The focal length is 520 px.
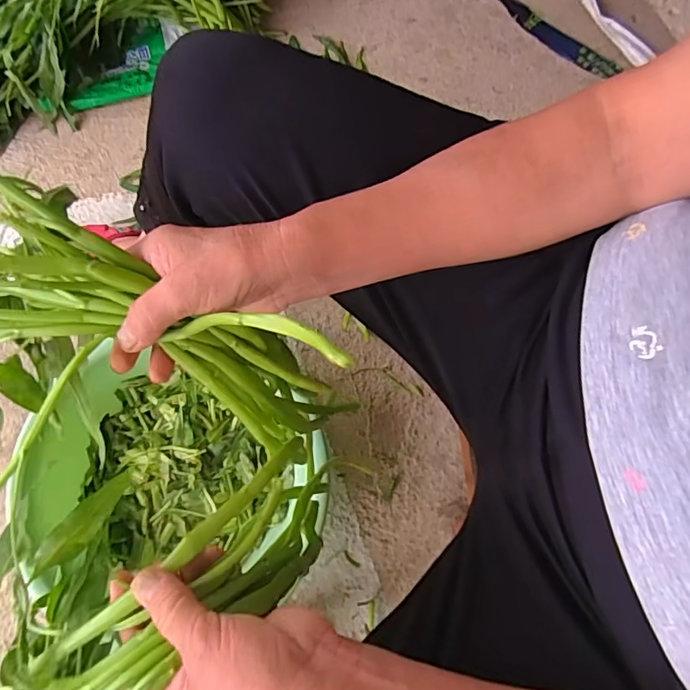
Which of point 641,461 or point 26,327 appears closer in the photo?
point 641,461

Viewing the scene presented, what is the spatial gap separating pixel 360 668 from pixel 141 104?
818 millimetres

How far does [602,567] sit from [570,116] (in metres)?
0.244

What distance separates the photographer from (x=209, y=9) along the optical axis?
74.5 centimetres

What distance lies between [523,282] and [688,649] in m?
0.195

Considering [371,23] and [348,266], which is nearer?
[348,266]

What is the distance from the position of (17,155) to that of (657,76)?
820 mm

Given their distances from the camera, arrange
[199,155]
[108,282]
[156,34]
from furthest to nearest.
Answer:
[156,34] > [199,155] > [108,282]

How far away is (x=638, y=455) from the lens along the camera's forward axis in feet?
0.849

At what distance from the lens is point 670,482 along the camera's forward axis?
0.819 ft

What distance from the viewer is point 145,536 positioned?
630 mm

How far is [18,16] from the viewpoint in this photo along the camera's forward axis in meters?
0.642

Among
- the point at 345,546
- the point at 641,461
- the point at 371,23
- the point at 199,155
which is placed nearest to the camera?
the point at 641,461

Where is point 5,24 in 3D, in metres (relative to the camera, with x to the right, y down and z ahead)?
(-0.486, -0.459, 0.653)

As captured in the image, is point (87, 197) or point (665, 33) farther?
point (665, 33)

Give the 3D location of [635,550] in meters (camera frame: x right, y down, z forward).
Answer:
(0.130, 0.092, 0.263)

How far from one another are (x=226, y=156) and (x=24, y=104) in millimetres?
636

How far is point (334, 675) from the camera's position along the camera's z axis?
0.262 metres

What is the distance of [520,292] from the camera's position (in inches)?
13.63

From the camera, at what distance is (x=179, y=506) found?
2.090 ft

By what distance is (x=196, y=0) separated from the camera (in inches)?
28.84

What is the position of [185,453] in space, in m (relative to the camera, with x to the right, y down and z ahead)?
(-0.197, 0.129, 0.630)

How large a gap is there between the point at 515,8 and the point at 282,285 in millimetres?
910
